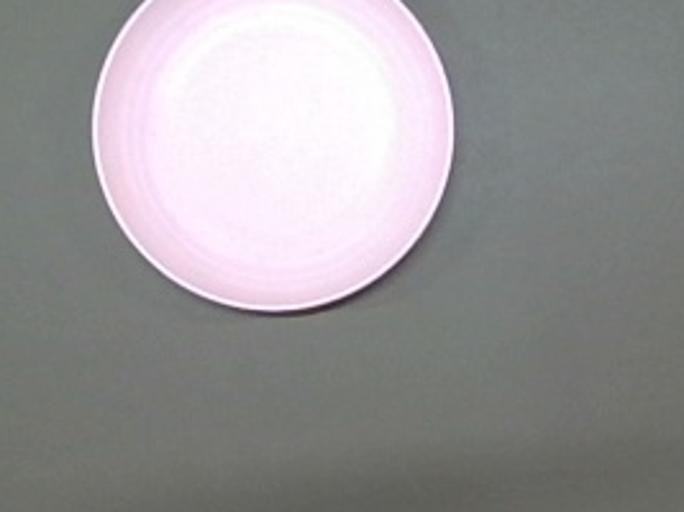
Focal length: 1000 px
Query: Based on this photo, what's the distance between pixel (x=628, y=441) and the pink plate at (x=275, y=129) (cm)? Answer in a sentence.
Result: The pink plate at (x=275, y=129) lies at a distance from pixel (x=628, y=441) of about 27.0 cm.
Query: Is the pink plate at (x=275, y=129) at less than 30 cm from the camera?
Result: No.
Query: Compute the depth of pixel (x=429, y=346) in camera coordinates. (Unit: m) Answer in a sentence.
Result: The camera is separated from pixel (x=429, y=346) by 0.568 m.
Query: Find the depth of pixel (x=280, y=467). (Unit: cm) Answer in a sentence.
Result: The camera sees pixel (x=280, y=467) at a depth of 57.2 cm.
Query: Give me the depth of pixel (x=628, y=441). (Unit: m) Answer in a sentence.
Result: The z-distance from the camera to pixel (x=628, y=441) is 0.561 m.
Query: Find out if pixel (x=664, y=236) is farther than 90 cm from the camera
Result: No.
